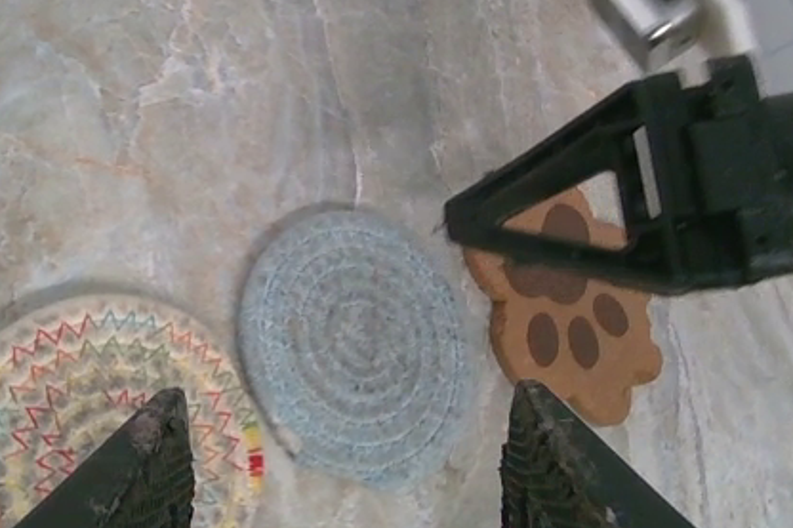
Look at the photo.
From the wrist camera, does the cork paw show up left or right of the gripper? Right.
Which is closer to your fingertips, the blue-grey coaster near (357, 345) or the multicoloured coaster near (84, 403)? The multicoloured coaster.
The cork paw: how far in front of the fingers, along the direction the hand points? (in mm) 215 millimeters.
